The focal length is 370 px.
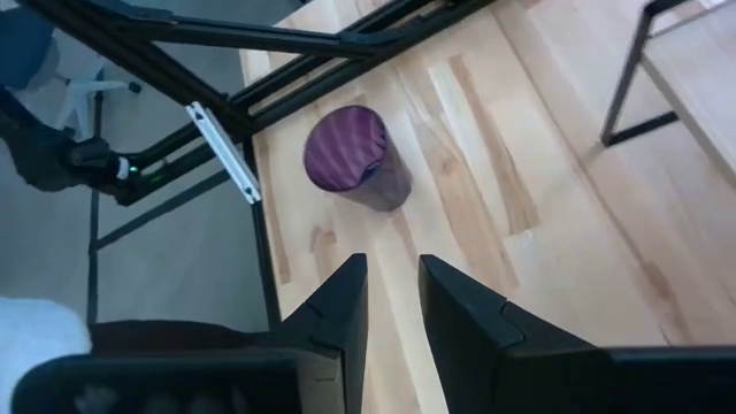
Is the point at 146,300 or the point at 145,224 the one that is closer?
the point at 146,300

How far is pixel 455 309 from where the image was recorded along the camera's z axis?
79 millimetres

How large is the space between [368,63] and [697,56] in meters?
0.360

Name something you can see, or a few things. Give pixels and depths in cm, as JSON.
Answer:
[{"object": "dark purple tumbler", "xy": [350, 155], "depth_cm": 38.5}]

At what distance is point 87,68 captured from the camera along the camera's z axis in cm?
255.3

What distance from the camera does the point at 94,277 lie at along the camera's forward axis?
2.002 meters

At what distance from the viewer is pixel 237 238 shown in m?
1.666

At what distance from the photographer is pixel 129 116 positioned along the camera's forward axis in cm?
231.7

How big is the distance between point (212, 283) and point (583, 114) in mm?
1609

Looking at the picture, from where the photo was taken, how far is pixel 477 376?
7.0cm

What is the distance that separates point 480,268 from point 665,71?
0.223m

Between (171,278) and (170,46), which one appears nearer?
(170,46)

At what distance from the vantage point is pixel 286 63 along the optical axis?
0.556 meters

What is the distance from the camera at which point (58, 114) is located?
247.6 centimetres

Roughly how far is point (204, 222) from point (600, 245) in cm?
174.8

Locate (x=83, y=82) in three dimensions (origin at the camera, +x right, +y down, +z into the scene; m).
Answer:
(-1.858, -0.818, 2.436)

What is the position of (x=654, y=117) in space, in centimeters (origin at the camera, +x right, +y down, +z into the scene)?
(27.7, -8.5, 35.5)

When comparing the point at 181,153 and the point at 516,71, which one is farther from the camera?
the point at 181,153
